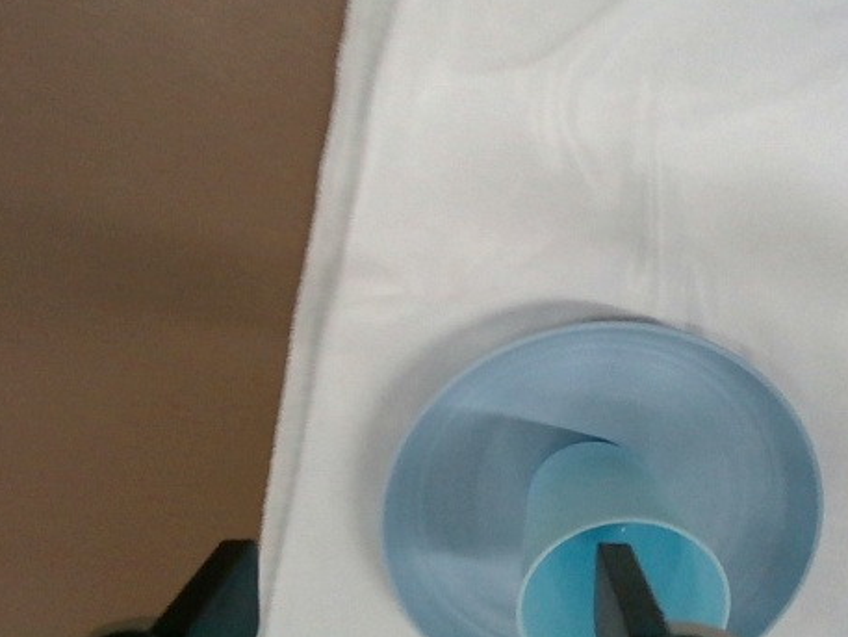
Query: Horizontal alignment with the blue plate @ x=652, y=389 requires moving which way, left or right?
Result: For the blue plate @ x=652, y=389, it's right.
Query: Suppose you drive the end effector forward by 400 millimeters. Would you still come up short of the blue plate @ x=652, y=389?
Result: no
